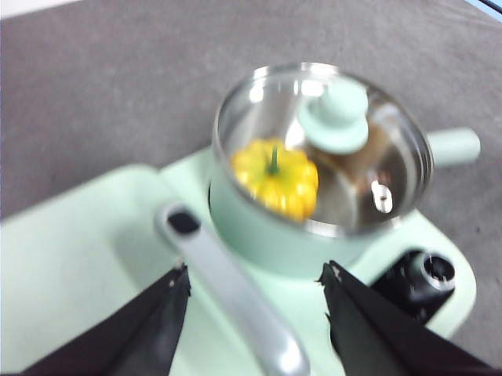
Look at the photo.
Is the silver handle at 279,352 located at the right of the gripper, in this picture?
Yep
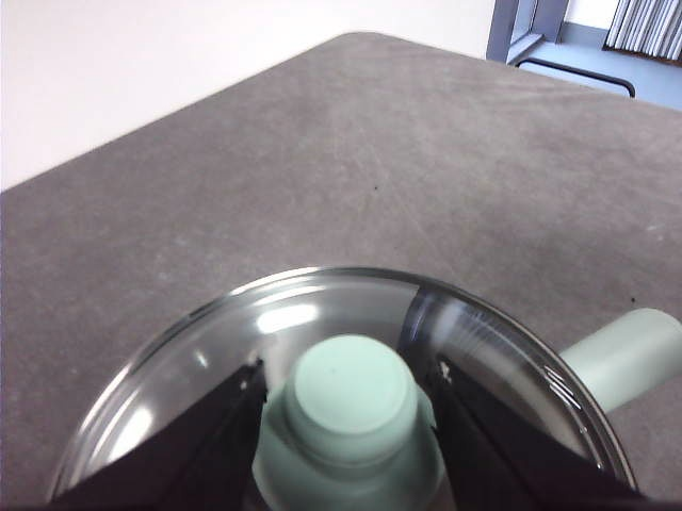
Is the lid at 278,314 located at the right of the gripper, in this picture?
Nope
